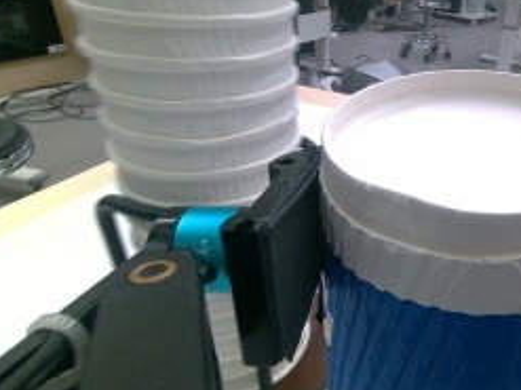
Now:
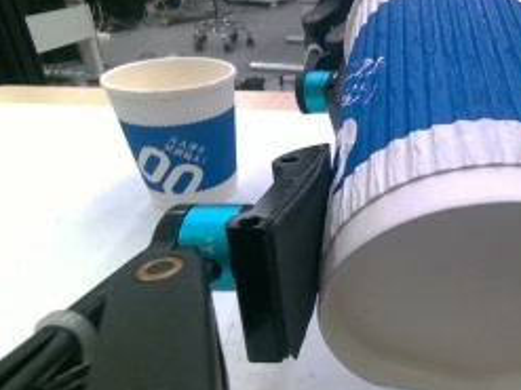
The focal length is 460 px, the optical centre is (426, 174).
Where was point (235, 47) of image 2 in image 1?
[433, 58]
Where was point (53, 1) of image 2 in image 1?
[306, 5]
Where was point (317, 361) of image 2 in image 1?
hidden
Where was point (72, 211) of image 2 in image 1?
hidden
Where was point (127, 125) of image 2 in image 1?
hidden
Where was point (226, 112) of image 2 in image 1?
hidden
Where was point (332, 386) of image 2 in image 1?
out of view
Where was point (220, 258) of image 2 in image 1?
on the gripper
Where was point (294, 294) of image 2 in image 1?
on the gripper
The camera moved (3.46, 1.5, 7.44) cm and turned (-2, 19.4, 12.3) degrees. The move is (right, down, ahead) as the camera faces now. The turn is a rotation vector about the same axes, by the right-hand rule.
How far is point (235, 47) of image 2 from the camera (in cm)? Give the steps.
Match in image 1: (433, 58)
Lens distortion: small
With the camera's turn undone = (433, 58) rotated by (2, -19.4, -12.3) degrees = (243, 52)
Disparity in x = 243 − 235 = 8 px, too small to triangulate
Depth ≈ 312.2 cm
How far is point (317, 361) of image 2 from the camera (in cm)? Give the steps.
Match in image 1: hidden, so can't triangulate
Depth ≈ 21.8 cm
